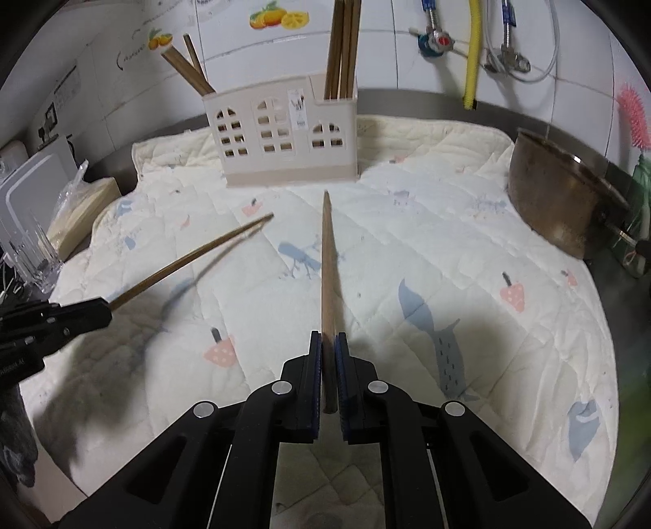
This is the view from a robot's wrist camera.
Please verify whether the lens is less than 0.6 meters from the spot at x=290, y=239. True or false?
true
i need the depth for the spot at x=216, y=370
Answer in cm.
approximately 14.0 centimeters
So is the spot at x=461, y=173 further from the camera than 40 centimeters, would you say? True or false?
false
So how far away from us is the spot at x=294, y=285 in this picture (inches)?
approximately 7.3 inches
